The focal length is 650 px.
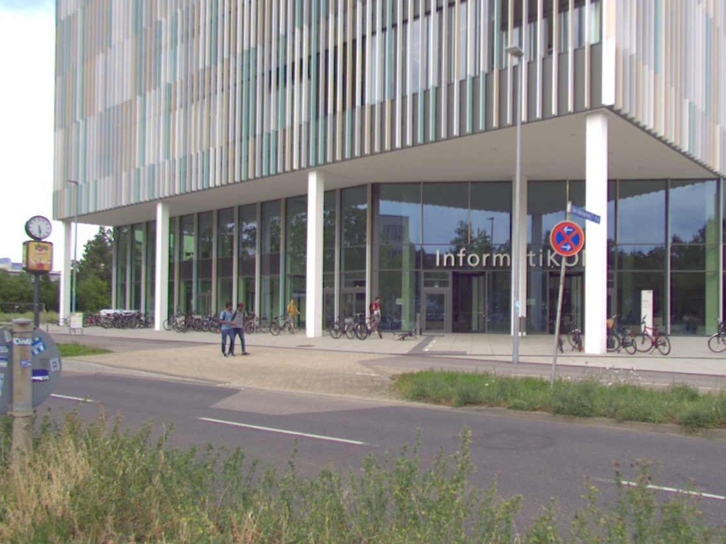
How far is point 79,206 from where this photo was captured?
48.5 metres

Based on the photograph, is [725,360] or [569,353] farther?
[569,353]

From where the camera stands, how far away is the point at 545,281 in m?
33.1

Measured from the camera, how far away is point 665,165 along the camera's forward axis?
2934cm

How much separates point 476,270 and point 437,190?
5.44 meters

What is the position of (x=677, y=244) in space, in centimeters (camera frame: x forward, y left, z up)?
(3191, -1587, 135)

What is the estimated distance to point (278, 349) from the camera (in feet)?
84.6

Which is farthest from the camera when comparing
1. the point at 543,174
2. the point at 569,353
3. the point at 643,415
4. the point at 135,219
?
the point at 135,219

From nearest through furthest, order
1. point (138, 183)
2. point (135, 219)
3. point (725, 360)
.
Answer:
point (725, 360)
point (138, 183)
point (135, 219)

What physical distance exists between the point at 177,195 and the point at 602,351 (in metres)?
27.2

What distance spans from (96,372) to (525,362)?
12.2 metres

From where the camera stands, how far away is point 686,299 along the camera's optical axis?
163 ft

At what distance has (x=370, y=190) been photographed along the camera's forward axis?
34882mm

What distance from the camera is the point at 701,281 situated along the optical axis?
4841cm

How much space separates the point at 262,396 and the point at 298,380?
2809 millimetres

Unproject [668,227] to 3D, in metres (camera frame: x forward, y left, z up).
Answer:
(32.00, -15.40, 2.20)

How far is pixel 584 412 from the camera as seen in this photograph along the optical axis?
9.56 meters

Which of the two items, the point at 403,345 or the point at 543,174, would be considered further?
the point at 543,174

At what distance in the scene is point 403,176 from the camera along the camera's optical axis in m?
32.8

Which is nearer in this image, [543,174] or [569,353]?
[569,353]

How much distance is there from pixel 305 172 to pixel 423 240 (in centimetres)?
714

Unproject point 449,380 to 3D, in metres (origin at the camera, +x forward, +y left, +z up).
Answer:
(11.41, -1.56, -1.90)

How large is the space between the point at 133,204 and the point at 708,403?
4008 cm
